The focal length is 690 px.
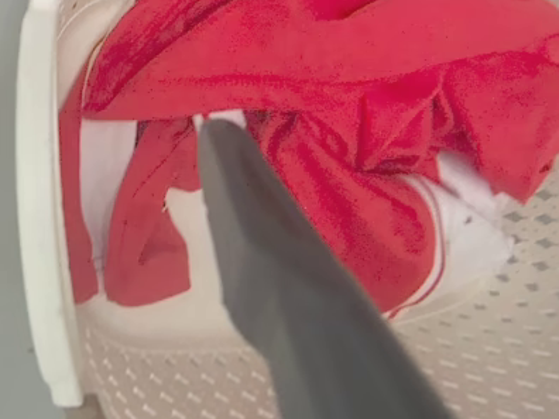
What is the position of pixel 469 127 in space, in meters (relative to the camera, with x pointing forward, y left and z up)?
(0.374, -0.090, 0.042)

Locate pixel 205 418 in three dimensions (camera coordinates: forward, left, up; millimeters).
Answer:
(310, 32, -87)

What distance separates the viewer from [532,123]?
0.382 m

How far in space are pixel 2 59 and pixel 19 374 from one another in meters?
0.172

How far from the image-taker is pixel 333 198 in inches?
14.17

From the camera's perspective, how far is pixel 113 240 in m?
0.350

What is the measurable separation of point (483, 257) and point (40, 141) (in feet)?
0.839

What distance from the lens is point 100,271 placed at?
0.353m

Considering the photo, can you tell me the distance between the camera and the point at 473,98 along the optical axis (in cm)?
37.2

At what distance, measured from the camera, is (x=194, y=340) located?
0.366 m

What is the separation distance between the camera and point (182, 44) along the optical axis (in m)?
0.335

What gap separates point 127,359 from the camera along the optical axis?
0.336 m

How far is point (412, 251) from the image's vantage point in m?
0.376

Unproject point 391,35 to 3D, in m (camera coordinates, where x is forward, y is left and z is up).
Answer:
(0.345, -0.052, 0.082)
